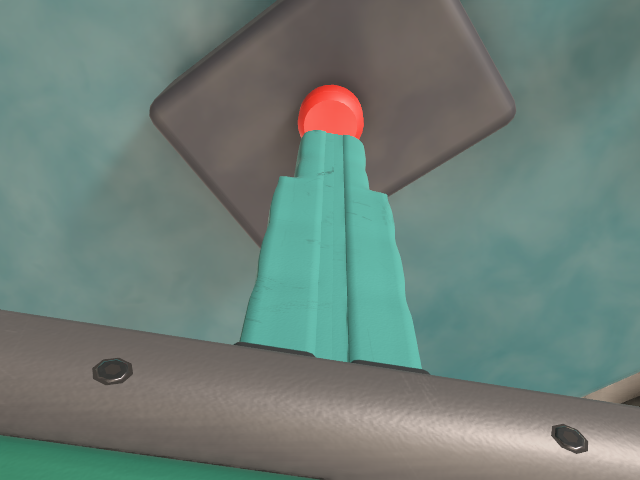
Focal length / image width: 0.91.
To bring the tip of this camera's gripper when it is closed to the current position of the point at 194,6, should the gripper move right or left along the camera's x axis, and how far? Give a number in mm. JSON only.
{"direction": "left", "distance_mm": 64}

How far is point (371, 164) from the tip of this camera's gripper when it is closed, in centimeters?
6.4

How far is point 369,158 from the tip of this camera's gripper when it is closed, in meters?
0.063

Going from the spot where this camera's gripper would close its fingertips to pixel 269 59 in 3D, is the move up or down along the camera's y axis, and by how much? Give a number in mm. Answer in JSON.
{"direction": "up", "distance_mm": 49}

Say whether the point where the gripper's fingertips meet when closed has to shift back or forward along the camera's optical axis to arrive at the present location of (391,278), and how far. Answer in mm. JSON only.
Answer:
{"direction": "back", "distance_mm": 84}

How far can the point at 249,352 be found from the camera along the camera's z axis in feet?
0.259

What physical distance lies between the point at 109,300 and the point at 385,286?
0.290m

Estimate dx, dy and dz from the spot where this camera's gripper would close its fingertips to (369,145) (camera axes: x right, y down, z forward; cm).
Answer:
(1.9, -1.6, 5.6)

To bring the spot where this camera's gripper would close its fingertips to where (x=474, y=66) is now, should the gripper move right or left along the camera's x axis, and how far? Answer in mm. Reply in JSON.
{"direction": "right", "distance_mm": 62}

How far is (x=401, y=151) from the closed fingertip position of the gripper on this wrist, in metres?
0.068

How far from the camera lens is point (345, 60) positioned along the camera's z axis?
0.804 feet

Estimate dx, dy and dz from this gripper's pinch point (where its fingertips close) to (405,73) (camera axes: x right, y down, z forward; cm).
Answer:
(3.3, -4.4, 4.0)

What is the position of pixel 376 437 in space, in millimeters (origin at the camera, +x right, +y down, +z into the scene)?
(7, 24, 70)

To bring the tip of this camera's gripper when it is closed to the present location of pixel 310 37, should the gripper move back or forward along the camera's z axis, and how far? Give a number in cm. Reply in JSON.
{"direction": "forward", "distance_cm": 3.4}

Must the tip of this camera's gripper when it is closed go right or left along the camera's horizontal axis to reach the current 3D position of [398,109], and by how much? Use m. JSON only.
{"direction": "right", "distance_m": 0.031}

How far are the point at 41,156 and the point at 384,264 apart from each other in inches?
10.37

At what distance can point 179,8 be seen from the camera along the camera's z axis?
0.284 metres

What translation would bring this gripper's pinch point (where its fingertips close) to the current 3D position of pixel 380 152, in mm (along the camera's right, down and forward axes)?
(25, -13, 58)

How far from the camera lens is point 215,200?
333 millimetres

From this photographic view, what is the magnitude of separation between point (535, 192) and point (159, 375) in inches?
11.53
